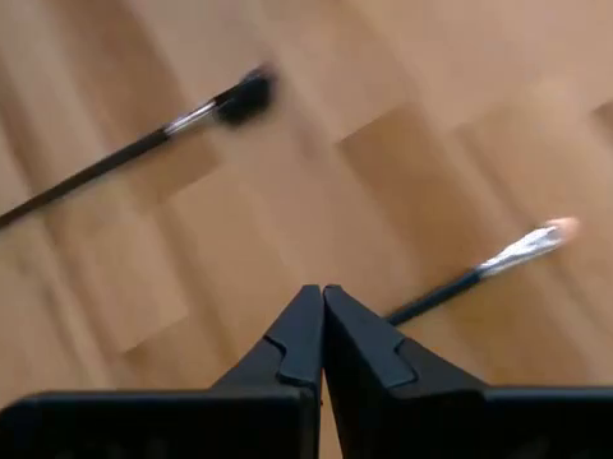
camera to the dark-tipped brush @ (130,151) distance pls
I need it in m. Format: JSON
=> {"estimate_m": 0.182}
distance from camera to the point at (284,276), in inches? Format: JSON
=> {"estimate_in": 6.7}
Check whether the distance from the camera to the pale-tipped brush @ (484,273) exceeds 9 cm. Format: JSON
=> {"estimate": true}
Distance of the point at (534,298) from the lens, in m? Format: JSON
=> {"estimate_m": 0.159}
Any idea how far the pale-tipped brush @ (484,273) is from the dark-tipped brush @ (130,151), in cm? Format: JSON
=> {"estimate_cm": 15.7}
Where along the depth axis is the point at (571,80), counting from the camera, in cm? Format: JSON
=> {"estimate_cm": 17.3}
